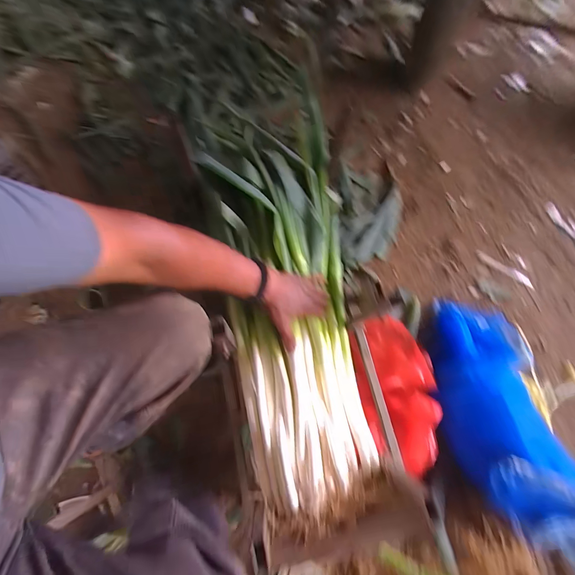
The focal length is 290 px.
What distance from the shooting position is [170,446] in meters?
0.68

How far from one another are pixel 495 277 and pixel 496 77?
1006 millimetres

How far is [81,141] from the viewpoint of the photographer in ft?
3.05

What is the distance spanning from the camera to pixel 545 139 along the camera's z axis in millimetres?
1172

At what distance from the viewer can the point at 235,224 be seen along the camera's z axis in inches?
22.75

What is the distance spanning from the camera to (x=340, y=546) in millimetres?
444

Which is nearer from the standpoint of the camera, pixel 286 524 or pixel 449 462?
pixel 286 524

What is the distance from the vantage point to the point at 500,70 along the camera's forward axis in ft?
4.34

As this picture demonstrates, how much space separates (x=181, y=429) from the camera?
2.271ft

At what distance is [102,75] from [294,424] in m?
1.30

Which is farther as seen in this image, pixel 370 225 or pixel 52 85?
pixel 52 85

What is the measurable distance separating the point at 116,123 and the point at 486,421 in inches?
56.67

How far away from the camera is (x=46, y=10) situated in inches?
41.48

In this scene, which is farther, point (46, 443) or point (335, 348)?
point (335, 348)

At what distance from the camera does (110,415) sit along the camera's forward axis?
36.6 cm

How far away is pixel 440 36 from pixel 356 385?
130.1 cm

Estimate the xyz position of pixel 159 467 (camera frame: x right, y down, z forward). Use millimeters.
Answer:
(-297, 419, 673)

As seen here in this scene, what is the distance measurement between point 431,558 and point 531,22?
217.6 cm

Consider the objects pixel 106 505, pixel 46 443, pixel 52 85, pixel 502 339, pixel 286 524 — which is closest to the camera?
pixel 46 443

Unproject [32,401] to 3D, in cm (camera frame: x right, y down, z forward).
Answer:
(-28.9, 13.0, 32.9)

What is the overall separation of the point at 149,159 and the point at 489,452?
1.29m

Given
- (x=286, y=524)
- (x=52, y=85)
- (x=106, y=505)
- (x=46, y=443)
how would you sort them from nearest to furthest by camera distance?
(x=46, y=443)
(x=286, y=524)
(x=106, y=505)
(x=52, y=85)

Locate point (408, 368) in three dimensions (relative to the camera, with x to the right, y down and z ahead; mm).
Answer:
(307, 207, 737)
